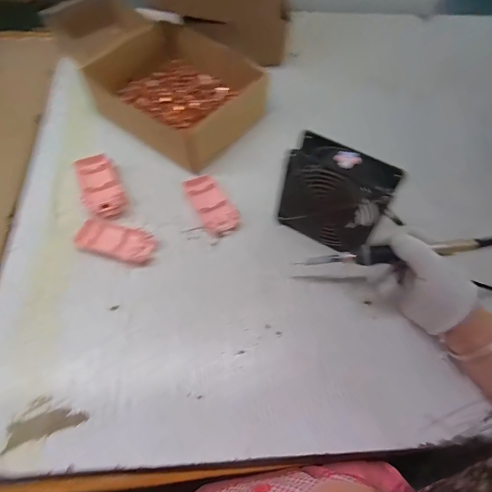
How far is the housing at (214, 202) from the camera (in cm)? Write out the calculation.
Opposite edges: (197, 176), (228, 233)
Physical span ≈ 8.8 cm
Apparent span = √((228 − 197)² + (233 − 176)²) = 65 px
Focal length ≈ 340 px
Depth = focal length × physical span / apparent span = 340 × 8.8 / 65 = 46.0 cm
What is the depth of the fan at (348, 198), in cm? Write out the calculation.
Opposite edges: (286, 162), (387, 209)
Physical span ≈ 13.1 cm
Apparent span = √((387 − 286)² + (209 − 162)²) = 111 px
Depth = focal length × physical span / apparent span = 340 × 13.1 / 111 = 40.1 cm
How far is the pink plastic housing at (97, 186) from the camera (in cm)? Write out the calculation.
Opposite edges: (91, 156), (110, 218)
Physical span ≈ 8.7 cm
Apparent span = √((110 − 91)² + (218 − 156)²) = 65 px
Depth = focal length × physical span / apparent span = 340 × 8.7 / 65 = 45.5 cm
